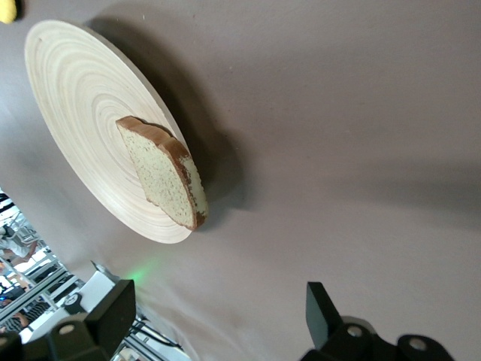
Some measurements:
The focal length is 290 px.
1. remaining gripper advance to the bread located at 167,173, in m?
Looking down the gripper's axis, the fingertips are behind the bread located at 167,173 by 0.119 m.
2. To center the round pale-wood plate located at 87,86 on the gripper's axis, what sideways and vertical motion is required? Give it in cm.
To line the gripper up with the round pale-wood plate located at 87,86 in its own frame, it should move 17.4 cm to the left and 15.3 cm up.
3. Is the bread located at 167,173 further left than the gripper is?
yes
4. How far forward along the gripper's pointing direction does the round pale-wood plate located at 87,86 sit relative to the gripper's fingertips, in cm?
Along where the gripper points, the separation between its tips and the round pale-wood plate located at 87,86 is 20.5 cm.
